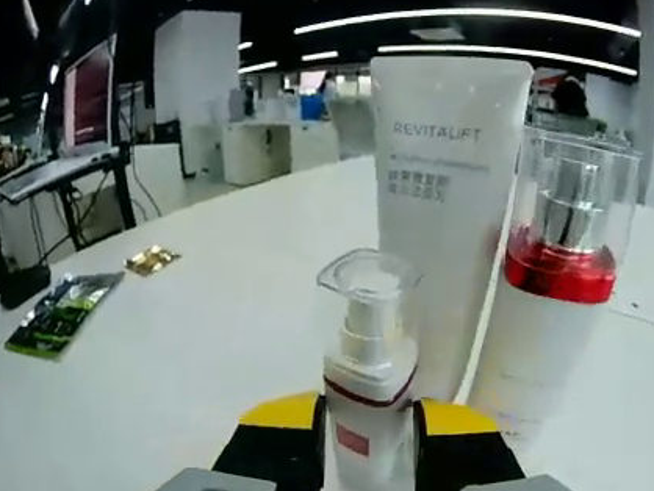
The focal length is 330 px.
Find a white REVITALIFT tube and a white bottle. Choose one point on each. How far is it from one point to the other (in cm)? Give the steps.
White REVITALIFT tube: at (451, 113), depth ≈ 10.1 cm
White bottle: at (371, 358), depth ≈ 8.8 cm
Offset in the image plane ≈ 8.0 cm
Depth offset = 10.1 - 8.8 = 1.3 cm
Straight-line distance = √(offset in the image plane² + depth offset²) = √(8.0² + 1.3²) = 8.1 cm
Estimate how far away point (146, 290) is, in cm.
30.1
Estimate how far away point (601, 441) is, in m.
0.14
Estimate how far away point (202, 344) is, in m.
0.23
